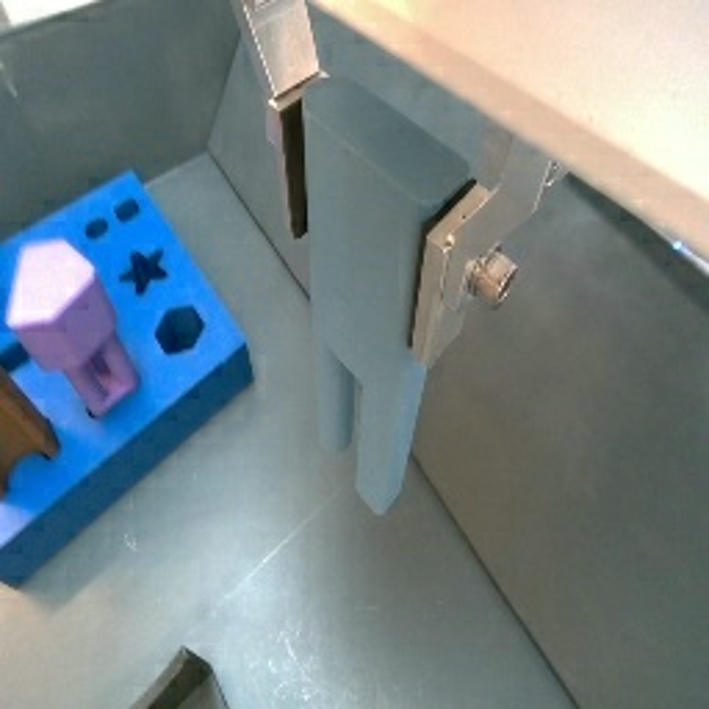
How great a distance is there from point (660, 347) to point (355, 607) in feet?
0.859

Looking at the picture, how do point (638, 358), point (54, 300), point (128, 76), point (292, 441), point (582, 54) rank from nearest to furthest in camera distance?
point (582, 54)
point (54, 300)
point (638, 358)
point (292, 441)
point (128, 76)

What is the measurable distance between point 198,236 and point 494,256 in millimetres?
460

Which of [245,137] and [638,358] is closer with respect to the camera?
[638,358]

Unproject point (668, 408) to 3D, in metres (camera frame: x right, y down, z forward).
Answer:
(0.214, 0.027, 0.284)

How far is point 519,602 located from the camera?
0.338 metres

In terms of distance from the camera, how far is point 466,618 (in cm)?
34.3

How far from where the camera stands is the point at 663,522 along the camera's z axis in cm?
28.5

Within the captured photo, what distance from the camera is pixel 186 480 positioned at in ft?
1.254

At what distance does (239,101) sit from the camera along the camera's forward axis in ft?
1.745

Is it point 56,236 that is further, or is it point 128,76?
point 128,76

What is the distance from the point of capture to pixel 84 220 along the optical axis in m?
0.442

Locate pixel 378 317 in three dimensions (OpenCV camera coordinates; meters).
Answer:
(0.010, -0.009, 0.143)

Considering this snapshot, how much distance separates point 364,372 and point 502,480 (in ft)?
0.743

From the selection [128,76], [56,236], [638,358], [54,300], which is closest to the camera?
[54,300]

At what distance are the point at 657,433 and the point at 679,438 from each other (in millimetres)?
12

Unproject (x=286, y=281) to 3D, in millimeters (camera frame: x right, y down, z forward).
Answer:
(-67, -62, 484)

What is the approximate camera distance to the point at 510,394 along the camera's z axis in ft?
1.124

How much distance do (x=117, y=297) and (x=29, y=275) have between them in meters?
0.122

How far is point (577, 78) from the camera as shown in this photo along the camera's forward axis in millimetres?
63

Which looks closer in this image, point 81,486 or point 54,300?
point 54,300

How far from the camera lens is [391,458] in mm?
184

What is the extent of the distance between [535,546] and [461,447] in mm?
80
